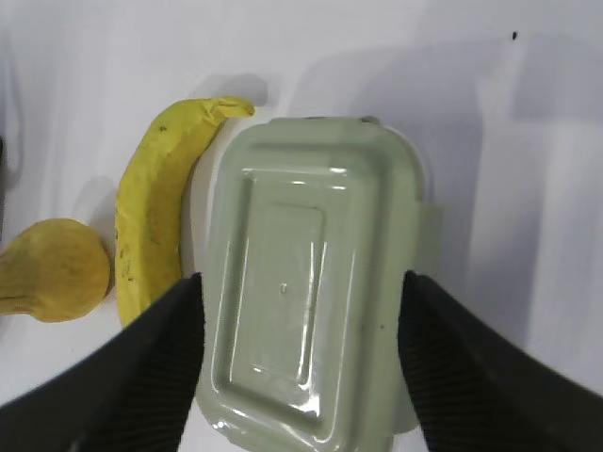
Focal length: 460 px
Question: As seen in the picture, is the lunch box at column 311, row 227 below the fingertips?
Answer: No.

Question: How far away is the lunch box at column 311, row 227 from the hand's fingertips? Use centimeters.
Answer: 6 cm.

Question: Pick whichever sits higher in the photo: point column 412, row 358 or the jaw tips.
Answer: The jaw tips.

